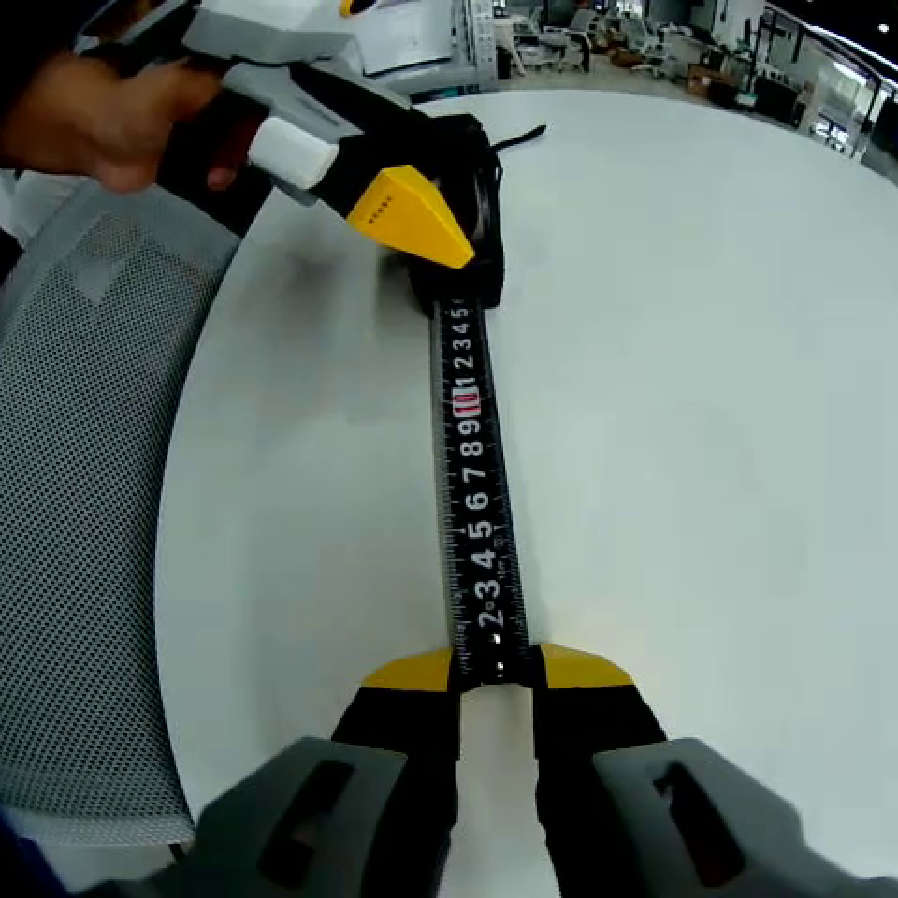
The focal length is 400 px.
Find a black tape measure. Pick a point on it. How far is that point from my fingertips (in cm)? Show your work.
Where the fingertips would meet: pixel (515, 643), depth ≈ 12.5 cm
Black tape measure: pixel (489, 637), depth ≈ 11.2 cm
Ahead = object depth − fingertip depth = 11.2 − 12.5 = -1.3 cm
Right of the fingertips ≈ -0.8 cm
Down from the fingertips ≈ -0.9 cm
Total distance = √(ahead² + right² + down²) = √((-1.3)² + (-0.8)² + (-0.9)²) = 1.8 cm
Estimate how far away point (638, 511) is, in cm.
14.2
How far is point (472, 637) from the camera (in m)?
0.112
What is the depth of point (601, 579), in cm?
13.4
